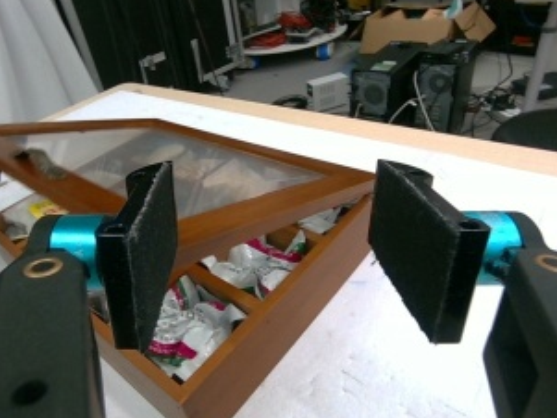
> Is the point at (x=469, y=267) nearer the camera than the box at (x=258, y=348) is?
yes
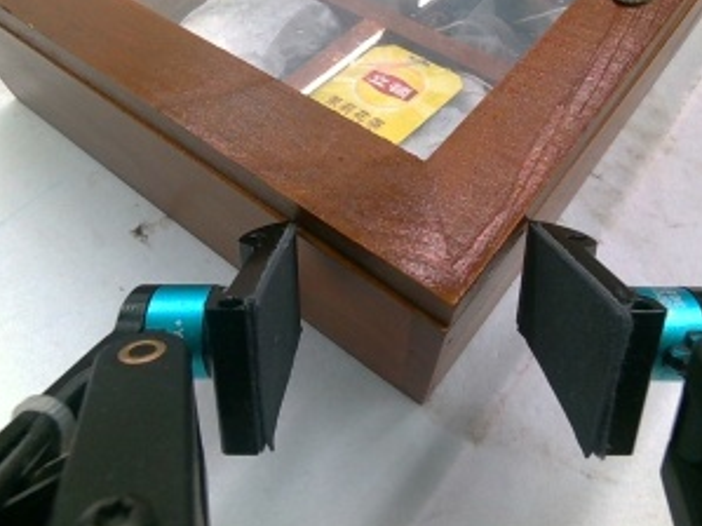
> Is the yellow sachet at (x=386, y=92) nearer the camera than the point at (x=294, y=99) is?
no
